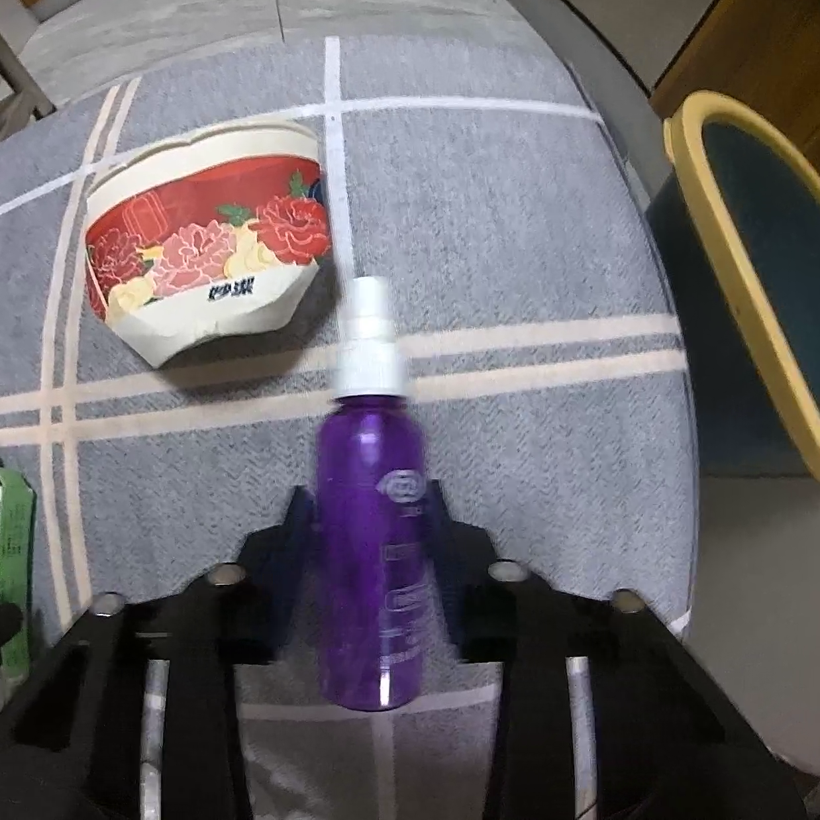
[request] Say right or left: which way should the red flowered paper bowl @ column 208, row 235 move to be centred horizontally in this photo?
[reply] Right
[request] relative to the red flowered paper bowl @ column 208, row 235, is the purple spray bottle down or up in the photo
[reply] Down
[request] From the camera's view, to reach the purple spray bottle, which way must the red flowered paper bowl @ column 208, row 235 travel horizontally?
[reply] Right
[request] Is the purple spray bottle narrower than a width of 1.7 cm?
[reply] No
